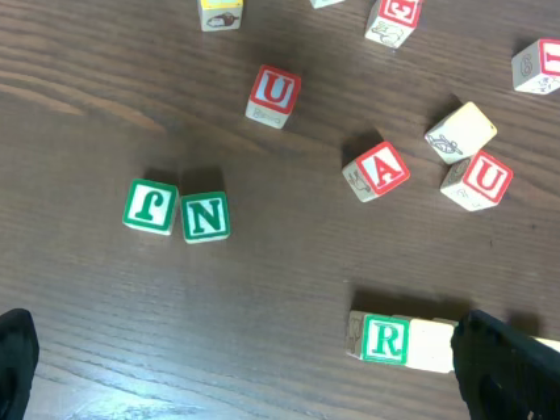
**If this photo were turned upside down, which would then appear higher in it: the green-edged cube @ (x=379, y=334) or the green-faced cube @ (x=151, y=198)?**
the green-edged cube

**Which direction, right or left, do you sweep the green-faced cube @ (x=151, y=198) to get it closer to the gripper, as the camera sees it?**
right

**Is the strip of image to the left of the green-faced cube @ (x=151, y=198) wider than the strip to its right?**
no

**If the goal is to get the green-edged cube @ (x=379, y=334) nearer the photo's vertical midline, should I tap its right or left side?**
right

